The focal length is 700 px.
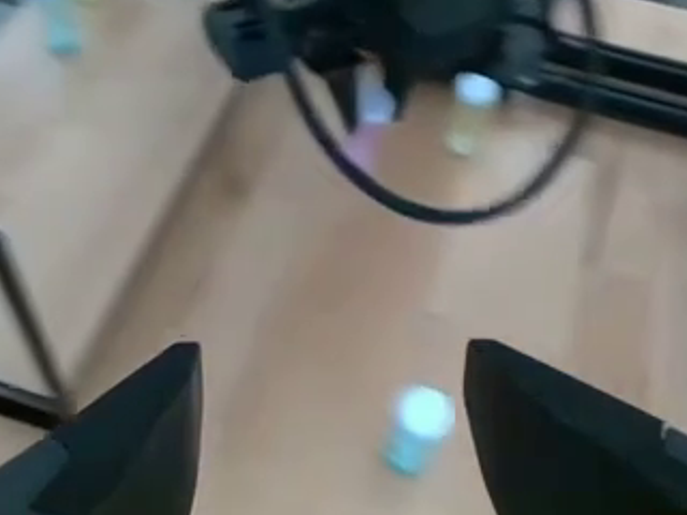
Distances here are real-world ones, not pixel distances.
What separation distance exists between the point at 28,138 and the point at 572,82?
43.8 cm

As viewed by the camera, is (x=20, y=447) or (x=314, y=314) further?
(x=314, y=314)

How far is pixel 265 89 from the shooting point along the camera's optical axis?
0.58m

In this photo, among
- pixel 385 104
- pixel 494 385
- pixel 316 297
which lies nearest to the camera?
pixel 494 385

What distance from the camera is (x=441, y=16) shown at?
1.042 feet

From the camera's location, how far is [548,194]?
0.55m

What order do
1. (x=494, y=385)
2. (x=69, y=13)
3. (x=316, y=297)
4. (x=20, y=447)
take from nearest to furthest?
(x=494, y=385) < (x=20, y=447) < (x=316, y=297) < (x=69, y=13)

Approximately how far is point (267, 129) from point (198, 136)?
3.48 inches

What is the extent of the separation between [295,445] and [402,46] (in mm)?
228

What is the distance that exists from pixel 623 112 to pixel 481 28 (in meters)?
0.32

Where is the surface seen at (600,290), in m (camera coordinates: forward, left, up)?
(0.497, -0.176, -0.023)

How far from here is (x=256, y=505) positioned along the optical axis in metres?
0.38

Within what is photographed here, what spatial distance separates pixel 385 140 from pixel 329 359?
205mm

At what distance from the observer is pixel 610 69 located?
631 mm

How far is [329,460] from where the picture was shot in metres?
0.40

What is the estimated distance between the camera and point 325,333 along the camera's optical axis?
449 millimetres

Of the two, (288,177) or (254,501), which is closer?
(254,501)

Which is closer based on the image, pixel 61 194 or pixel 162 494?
pixel 162 494

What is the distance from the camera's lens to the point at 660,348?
1.554ft

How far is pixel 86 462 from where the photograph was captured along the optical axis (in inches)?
2.56

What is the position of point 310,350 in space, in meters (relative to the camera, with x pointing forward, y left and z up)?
(0.441, 0.022, -0.059)

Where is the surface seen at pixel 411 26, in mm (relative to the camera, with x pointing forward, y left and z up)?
(320, -30, 106)

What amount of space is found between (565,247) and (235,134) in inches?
10.43
